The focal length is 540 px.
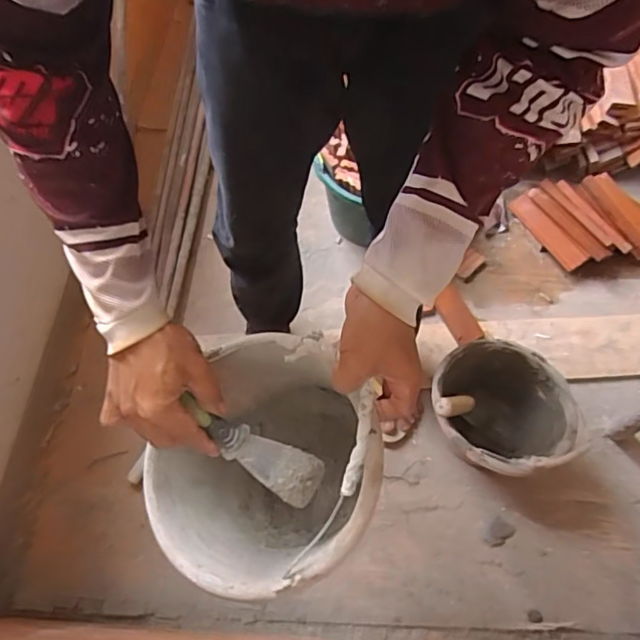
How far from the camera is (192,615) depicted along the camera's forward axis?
97.6 cm

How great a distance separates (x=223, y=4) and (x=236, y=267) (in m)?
0.429

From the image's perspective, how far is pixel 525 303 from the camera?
1.283m

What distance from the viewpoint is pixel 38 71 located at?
387mm

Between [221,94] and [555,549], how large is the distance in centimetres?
100.0

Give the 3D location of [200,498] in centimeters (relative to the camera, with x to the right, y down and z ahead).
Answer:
(-13.1, 19.6, 59.1)

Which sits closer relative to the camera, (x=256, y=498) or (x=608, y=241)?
(x=256, y=498)

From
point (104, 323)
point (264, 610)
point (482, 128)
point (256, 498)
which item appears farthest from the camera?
point (264, 610)

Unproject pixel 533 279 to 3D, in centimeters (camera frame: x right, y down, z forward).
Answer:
(51.8, -9.8, 130.7)

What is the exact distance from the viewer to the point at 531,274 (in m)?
1.315

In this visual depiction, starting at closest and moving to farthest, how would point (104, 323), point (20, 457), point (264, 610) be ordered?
point (104, 323) < point (264, 610) < point (20, 457)

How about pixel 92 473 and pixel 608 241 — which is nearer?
pixel 92 473

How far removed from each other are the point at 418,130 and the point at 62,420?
3.088 feet

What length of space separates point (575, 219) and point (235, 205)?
90.8 cm

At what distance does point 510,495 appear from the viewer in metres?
1.058

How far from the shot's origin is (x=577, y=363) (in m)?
1.188

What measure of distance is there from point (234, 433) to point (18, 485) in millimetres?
803

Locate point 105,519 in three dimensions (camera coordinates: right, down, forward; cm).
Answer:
(-44.0, 41.0, 110.5)

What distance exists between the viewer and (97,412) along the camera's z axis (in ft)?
3.958

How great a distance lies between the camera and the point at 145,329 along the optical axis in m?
0.447

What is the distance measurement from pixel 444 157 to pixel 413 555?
82.3cm

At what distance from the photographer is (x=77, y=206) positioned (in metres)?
0.426

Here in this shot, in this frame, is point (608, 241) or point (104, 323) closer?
point (104, 323)
